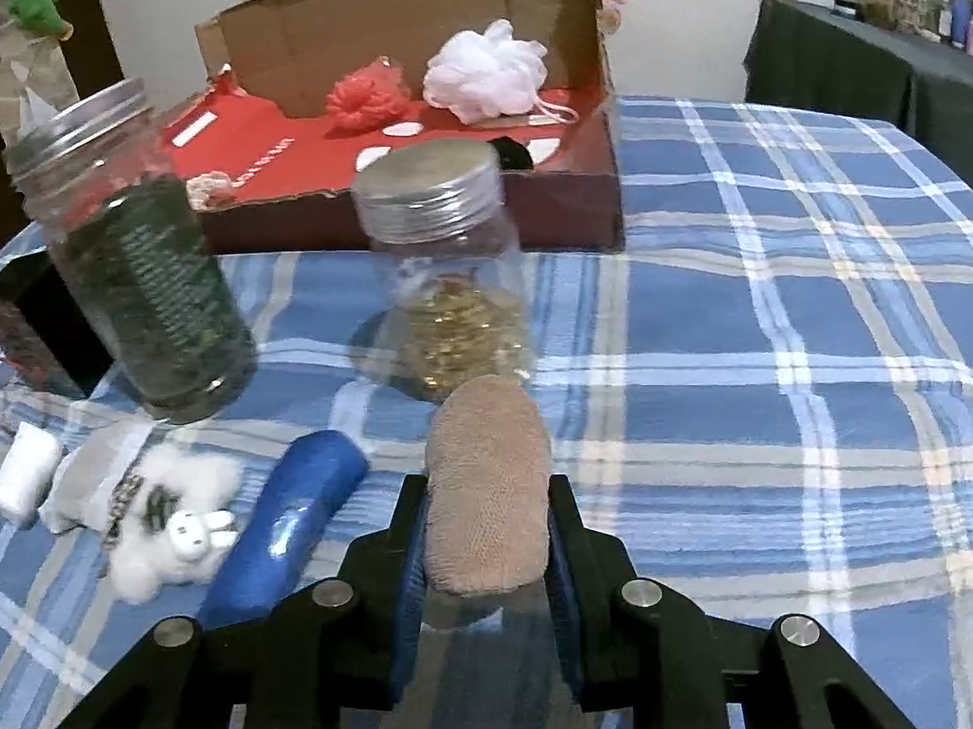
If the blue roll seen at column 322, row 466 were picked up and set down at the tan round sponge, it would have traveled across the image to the right.
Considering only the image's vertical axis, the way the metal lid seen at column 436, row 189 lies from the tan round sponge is up.
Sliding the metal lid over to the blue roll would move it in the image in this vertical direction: down.
